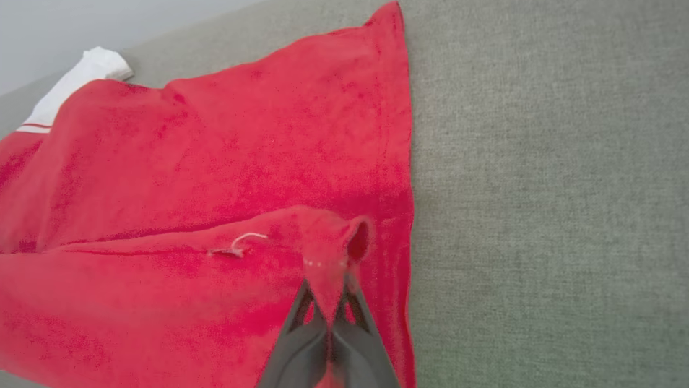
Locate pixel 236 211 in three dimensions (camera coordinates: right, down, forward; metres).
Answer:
(-0.065, 0.010, 0.213)

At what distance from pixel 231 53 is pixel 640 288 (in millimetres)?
299

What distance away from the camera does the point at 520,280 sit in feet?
0.494

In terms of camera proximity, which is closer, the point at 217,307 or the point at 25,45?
the point at 217,307

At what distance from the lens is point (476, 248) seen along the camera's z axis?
0.162 metres

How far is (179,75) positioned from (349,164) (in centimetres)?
19.9

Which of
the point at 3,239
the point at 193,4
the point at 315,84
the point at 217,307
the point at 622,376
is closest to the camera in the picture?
the point at 622,376

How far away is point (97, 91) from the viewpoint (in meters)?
0.286

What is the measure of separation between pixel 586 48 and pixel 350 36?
130 millimetres

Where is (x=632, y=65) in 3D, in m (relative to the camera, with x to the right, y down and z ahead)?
(0.135, -0.060, 0.178)

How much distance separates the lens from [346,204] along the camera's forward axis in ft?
0.617

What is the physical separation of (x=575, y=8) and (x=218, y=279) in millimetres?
237

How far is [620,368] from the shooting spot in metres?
0.128

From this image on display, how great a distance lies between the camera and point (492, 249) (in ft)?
0.523

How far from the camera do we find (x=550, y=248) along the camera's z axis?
152 mm

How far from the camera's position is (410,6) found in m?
0.247

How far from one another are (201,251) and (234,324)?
1.93 inches

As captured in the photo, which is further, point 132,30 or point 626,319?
point 132,30

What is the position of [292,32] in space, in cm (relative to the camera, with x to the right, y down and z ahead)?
(-3.9, -11.7, 27.8)

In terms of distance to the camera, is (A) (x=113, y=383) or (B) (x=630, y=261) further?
(A) (x=113, y=383)

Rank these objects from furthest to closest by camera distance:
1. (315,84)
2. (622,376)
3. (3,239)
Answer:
1. (3,239)
2. (315,84)
3. (622,376)

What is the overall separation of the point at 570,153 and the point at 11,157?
1.461 feet

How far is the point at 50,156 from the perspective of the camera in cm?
29.1
